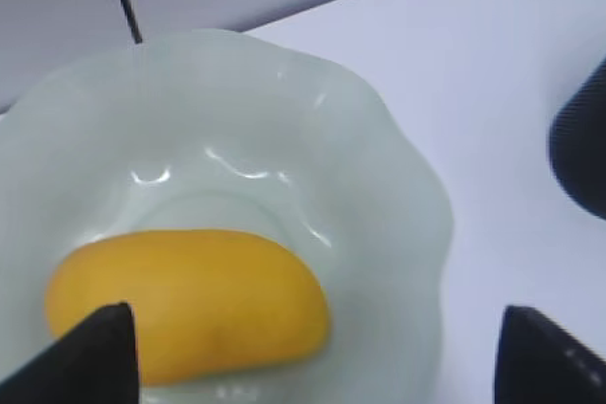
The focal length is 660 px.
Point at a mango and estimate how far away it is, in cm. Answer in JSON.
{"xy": [223, 301], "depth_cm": 26.2}
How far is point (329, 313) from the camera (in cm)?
29.9
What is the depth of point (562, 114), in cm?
34.1
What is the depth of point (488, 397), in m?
0.296
